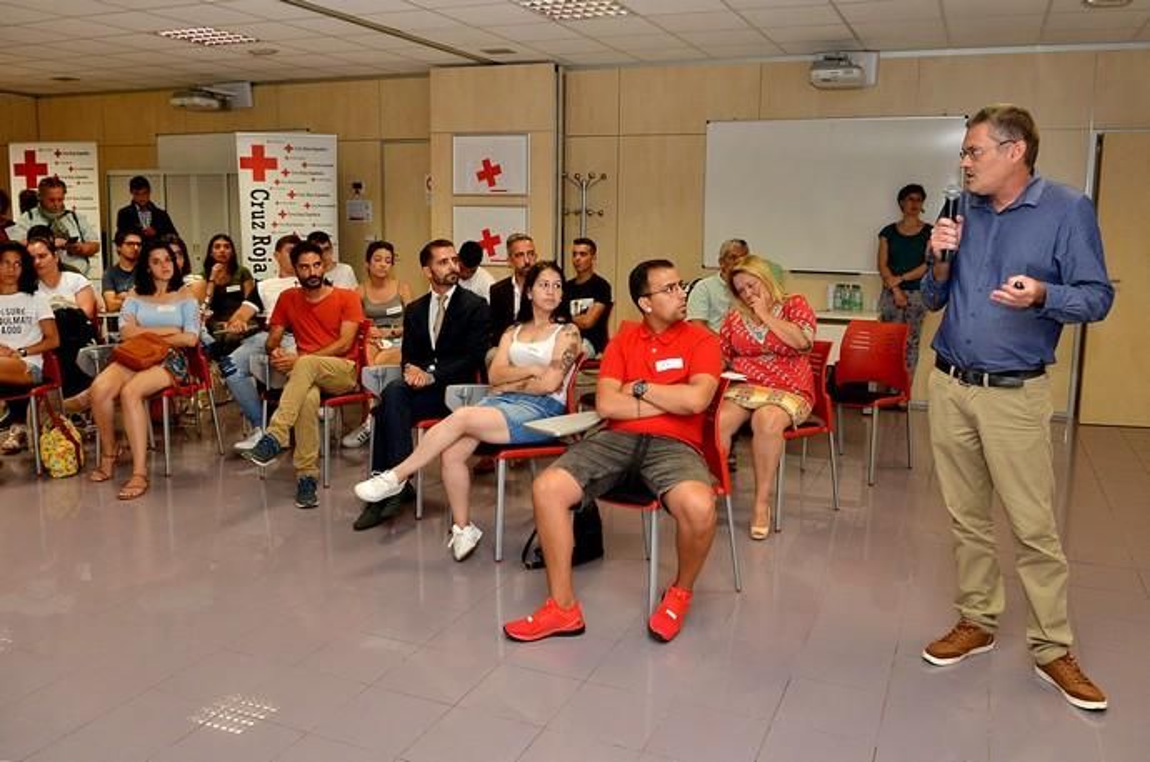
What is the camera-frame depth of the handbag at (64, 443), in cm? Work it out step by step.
Edge pixels: (51, 408), (57, 478)
Real size across the view ~ 36.4 cm
Size in pixels = sqrt((57 - 51)**2 + (478 - 408)**2) = 70 px
Focal length ~ 990 px
Distance from the camera = focal length * real size / size in pixels = 990 * 36.4 / 70 = 514.8 cm
